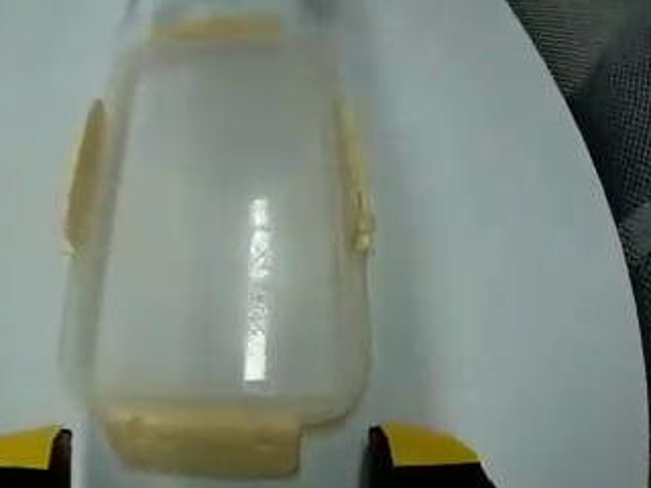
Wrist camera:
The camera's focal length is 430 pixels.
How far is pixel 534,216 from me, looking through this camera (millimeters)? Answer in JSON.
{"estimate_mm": 178}

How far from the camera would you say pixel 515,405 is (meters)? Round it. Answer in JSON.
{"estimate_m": 0.15}

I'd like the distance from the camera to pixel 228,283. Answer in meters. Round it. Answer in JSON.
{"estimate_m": 0.15}

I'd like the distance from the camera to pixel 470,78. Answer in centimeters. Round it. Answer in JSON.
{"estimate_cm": 21}

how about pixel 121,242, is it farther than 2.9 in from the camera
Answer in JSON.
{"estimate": true}

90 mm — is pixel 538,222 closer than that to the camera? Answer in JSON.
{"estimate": false}

